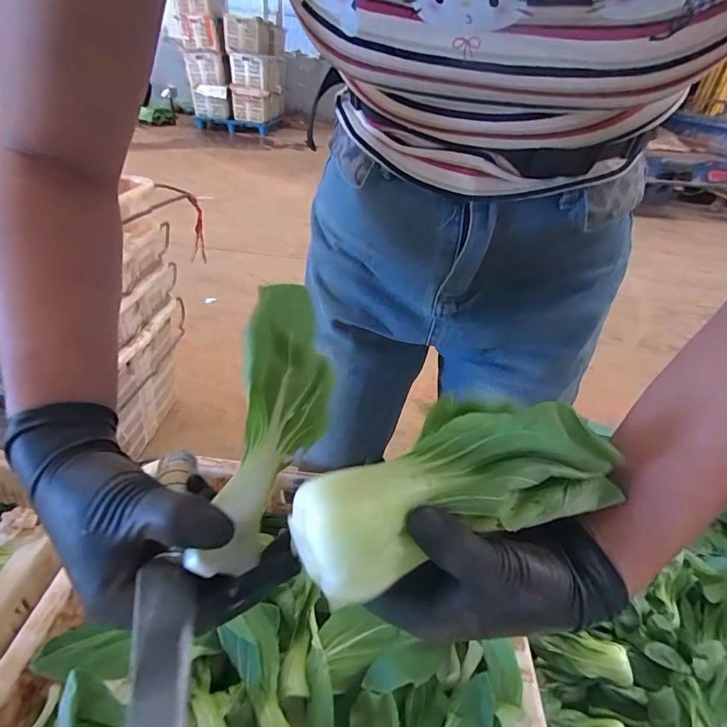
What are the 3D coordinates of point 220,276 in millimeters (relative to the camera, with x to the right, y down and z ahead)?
(-762, -465, 2329)

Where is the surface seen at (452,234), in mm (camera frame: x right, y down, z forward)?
(77, -111, 378)

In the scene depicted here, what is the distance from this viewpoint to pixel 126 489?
0.200 metres

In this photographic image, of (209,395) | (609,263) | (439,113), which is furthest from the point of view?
(209,395)

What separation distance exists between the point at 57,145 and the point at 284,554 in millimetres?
280

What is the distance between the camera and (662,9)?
0.619 ft

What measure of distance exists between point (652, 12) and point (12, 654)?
0.630m

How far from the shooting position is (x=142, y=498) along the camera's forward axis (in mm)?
196

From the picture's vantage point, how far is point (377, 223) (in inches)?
16.65

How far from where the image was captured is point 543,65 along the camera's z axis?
0.720 feet

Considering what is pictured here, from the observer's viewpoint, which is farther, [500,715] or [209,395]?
[209,395]

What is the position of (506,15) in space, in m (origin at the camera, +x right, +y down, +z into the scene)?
(0.066, -0.161, 0.202)

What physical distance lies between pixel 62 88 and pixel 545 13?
0.264 metres

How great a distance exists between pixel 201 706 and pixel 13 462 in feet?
1.041

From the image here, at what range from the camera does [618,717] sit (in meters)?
0.755

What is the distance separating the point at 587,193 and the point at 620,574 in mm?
291

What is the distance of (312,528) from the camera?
17.7 centimetres

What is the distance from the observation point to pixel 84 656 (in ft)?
1.308

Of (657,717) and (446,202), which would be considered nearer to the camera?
(446,202)

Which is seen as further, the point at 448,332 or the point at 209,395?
the point at 209,395

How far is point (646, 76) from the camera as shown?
216mm

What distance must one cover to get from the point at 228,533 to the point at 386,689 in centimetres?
29.1

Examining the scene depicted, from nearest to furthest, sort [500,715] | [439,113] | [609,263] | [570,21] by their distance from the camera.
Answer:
[570,21] < [439,113] < [500,715] < [609,263]
